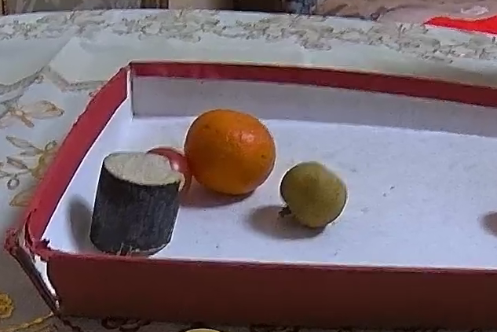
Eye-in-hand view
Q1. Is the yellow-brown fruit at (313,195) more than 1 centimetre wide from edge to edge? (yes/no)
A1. Yes

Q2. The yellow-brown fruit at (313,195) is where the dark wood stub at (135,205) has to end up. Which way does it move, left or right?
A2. Right

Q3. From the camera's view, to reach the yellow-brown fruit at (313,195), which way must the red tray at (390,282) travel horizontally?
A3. Left

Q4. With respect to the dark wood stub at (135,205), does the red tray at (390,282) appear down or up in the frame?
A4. Down

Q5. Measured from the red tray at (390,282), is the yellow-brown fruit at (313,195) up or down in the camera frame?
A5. Up

